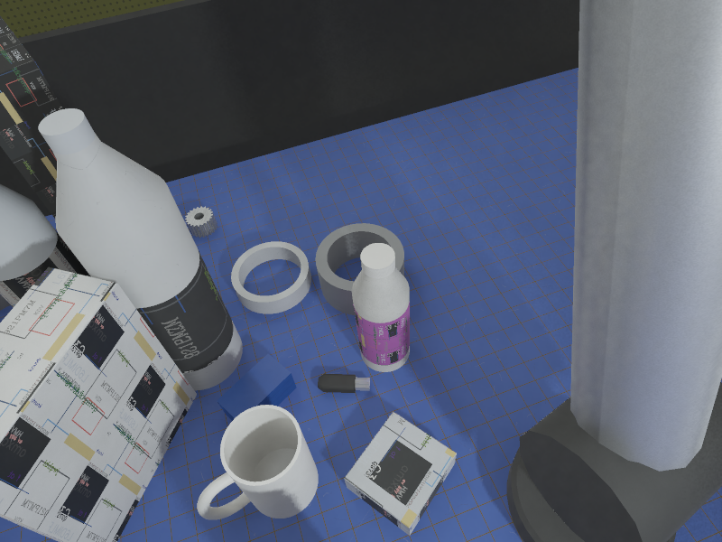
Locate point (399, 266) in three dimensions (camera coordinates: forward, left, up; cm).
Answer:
(59.0, -4.3, 0.5)

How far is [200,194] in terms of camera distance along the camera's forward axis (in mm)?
765

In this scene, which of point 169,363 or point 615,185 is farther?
point 169,363

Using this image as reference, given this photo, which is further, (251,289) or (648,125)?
(251,289)

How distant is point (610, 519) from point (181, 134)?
809 millimetres

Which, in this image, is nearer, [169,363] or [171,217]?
[171,217]

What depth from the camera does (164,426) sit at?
51.4cm

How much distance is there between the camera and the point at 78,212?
37.5 centimetres

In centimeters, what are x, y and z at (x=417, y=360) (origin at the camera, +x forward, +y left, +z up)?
(56.8, -6.1, -9.7)

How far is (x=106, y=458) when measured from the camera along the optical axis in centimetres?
43.9

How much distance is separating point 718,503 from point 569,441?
24.3 centimetres

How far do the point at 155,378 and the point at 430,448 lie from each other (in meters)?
0.261

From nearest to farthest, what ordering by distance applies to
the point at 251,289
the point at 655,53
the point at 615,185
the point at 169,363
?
1. the point at 655,53
2. the point at 615,185
3. the point at 169,363
4. the point at 251,289

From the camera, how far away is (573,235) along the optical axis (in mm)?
663

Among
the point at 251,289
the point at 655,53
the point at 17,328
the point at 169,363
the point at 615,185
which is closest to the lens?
the point at 655,53

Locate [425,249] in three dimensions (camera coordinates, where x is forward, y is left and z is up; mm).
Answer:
(666, -82, 27)

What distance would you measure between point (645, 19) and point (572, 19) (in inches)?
36.86

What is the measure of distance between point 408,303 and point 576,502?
0.215 metres

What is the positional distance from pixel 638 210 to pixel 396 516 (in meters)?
0.339

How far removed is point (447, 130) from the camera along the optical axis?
2.677ft

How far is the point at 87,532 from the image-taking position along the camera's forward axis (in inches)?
17.07

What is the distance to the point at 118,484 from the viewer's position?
0.461 m

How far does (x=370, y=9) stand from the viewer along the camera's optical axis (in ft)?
2.719
